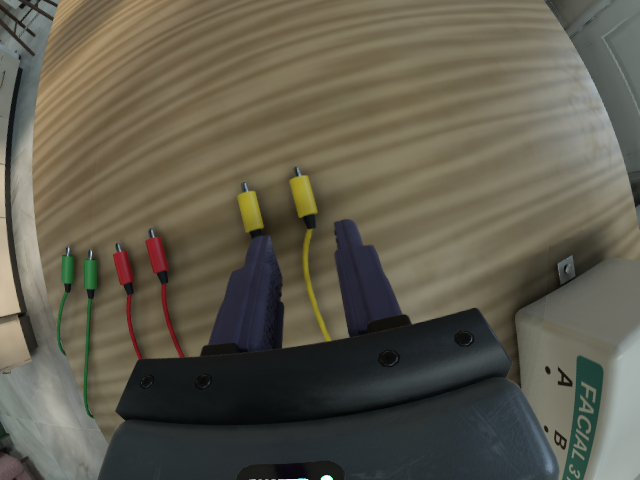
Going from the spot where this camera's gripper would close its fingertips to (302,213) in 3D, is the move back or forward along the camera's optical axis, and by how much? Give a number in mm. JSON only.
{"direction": "forward", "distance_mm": 50}

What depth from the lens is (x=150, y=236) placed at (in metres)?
0.211

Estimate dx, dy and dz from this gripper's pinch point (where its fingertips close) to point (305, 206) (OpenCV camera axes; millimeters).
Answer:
(-3, -29, 49)

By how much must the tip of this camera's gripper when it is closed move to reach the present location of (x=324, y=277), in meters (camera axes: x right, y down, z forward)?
(0.010, 0.022, 0.062)

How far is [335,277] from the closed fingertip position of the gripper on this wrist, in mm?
68

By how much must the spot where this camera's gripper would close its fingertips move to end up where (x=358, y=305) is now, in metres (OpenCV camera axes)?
(0.019, 0.015, -0.064)

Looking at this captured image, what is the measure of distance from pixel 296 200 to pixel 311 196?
1.1 cm

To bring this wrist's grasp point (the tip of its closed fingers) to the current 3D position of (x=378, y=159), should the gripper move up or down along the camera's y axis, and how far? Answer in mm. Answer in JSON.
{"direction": "up", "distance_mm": 67}

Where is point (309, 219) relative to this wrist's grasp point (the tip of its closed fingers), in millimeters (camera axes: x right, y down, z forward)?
(0, -20, 52)

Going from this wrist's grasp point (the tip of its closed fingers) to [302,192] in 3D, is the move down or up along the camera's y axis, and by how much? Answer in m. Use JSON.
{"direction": "up", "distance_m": 0.039}

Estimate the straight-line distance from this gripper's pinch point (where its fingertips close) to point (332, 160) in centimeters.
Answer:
9.2

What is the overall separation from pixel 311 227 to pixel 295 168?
45 mm

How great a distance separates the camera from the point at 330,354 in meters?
0.062

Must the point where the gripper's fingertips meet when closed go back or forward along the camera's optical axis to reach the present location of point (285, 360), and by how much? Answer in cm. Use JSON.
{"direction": "back", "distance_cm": 9.1}

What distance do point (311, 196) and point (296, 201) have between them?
11 mm

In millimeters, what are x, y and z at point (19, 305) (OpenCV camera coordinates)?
(-1875, 409, 1084)

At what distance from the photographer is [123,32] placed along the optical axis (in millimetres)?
226

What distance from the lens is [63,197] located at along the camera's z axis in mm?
227

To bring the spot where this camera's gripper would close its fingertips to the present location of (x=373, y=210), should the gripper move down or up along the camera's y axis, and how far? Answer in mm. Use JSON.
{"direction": "up", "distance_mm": 28}

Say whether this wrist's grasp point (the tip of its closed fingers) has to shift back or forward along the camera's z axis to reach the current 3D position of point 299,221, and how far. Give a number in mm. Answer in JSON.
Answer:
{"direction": "forward", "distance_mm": 63}
